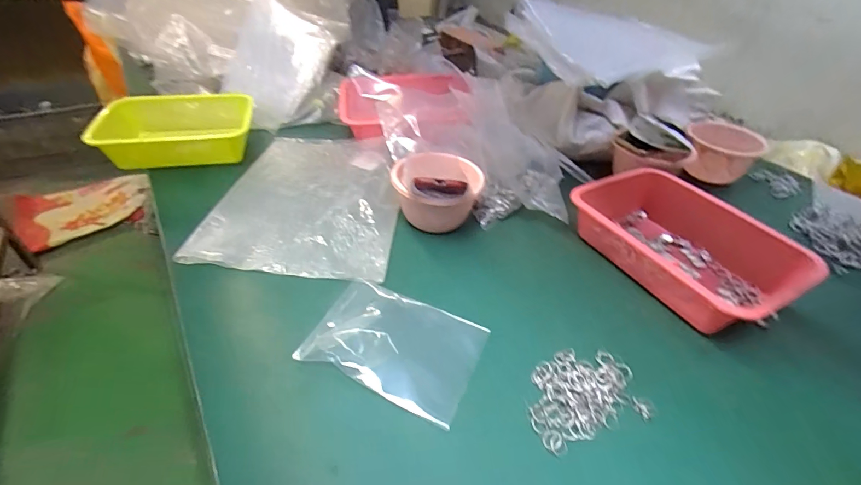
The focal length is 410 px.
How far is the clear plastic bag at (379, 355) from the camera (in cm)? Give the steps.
Endpoints: (323, 315), (468, 383)
Physical size ≈ 19.6 cm
Size in pixels = sqrt((468 - 323)^2 + (383 - 315)^2) = 160 px
Distance from the camera = focal length * physical size / size in pixels = 410 * 19.6 / 160 = 50.2 cm
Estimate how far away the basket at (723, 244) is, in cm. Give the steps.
Endpoints: (574, 188), (786, 306)
Physical size ≈ 37.2 cm
Size in pixels = sqrt((786 - 574)^2 + (306 - 188)^2) = 243 px
Distance from the camera = focal length * physical size / size in pixels = 410 * 37.2 / 243 = 62.8 cm
